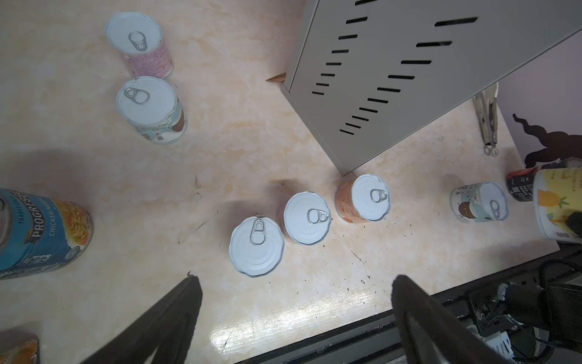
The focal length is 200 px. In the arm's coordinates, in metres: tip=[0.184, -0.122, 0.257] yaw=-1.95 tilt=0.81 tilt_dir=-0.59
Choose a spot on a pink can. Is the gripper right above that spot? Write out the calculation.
Pink can: pixel (132, 31)
Spot straight below the gripper: (260, 261)
Error right in the image ≈ -0.212 m
Error up in the image ≈ 0.310 m
Image right, in the arm's axes = (cos(yaw), sin(yaw)) = (cos(-1.95), sin(-1.95)) = (-0.370, -0.929)
Image up, in the arm's axes = (-sin(yaw), cos(yaw)) = (0.929, -0.370)
Move = error right · image right + error up · image up = -0.212 · (-0.370, -0.929) + 0.310 · (0.929, -0.370) = (0.366, 0.082) m
Goal = tip + move = (0.184, -0.122) + (0.366, 0.082) = (0.550, -0.040) m
Length of the move = √(0.366² + 0.082²) = 0.375 m
Lined up (within 0.02 m)? 0.375 ≥ 0.02, so no
